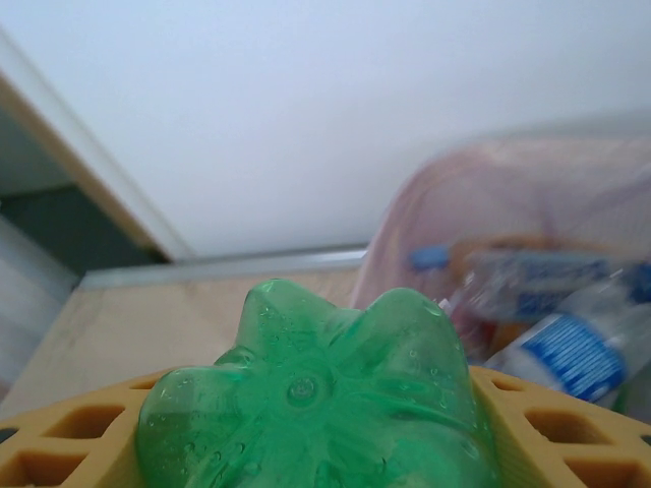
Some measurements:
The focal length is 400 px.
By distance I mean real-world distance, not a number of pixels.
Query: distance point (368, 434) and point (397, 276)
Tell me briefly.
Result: Best guess: 0.279 m.
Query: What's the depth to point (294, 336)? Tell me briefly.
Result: Roughly 0.078 m.
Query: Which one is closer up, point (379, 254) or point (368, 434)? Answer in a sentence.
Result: Point (368, 434) sits closer.
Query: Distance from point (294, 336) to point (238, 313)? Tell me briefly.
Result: Looks like 0.644 m.
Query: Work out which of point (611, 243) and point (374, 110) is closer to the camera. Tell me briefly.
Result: point (611, 243)
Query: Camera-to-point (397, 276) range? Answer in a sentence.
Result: I'd estimate 0.335 m.
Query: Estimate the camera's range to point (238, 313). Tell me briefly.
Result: 0.697 m.
